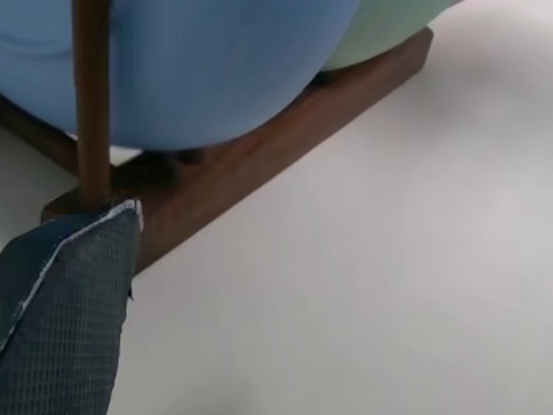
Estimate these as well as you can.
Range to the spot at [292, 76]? The spot at [292, 76] appears at a camera distance of 14.6 cm.
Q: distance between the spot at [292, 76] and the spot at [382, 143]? The segment joining the spot at [292, 76] and the spot at [382, 143] has a length of 10.7 cm.
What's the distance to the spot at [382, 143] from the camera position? The spot at [382, 143] sits 24.7 cm from the camera.
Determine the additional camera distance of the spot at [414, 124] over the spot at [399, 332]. The depth of the spot at [414, 124] minus the depth of the spot at [399, 332] comes out to 8.6 cm.
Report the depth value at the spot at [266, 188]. In camera coordinates, the spot at [266, 188] has a depth of 21.6 cm.
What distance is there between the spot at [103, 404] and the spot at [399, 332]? Going straight from the spot at [103, 404] to the spot at [399, 332] covers 10.5 cm.
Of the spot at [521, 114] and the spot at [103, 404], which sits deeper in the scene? Of the spot at [521, 114] and the spot at [103, 404], the more remote from the camera is the spot at [521, 114].
